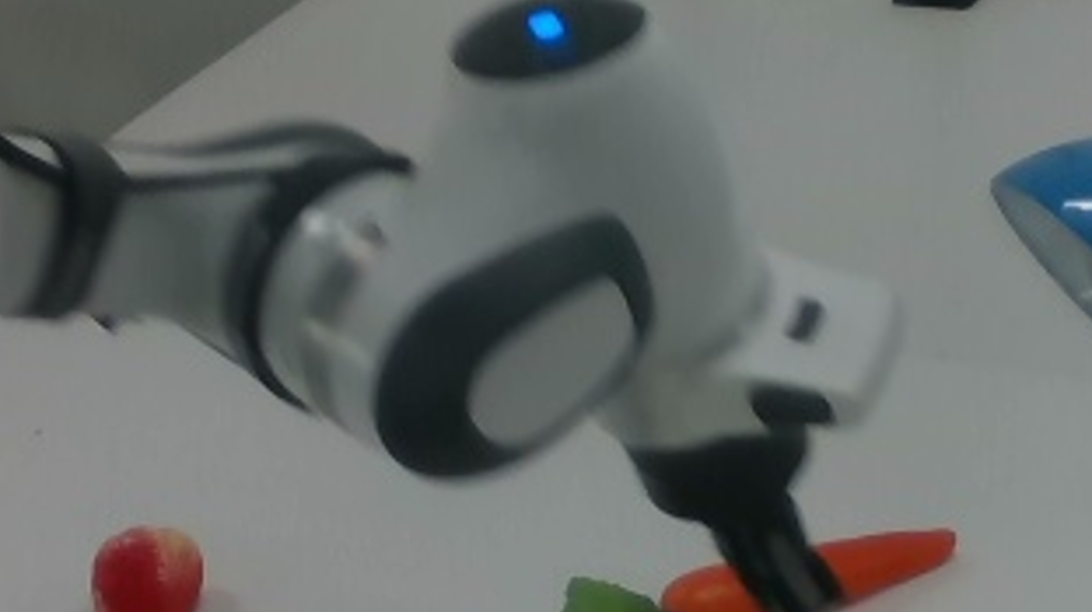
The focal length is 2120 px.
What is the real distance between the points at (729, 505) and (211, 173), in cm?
24.4
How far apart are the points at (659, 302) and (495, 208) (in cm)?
8.6
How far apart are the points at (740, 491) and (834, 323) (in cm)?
8.9
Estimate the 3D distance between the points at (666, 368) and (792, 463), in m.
0.093
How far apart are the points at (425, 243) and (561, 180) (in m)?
0.052
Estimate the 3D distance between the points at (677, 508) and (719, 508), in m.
0.018
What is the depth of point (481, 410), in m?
0.718
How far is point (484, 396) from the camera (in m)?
0.716
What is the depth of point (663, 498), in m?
0.868
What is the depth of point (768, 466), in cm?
85.6
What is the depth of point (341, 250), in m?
0.730
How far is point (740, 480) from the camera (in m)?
0.852
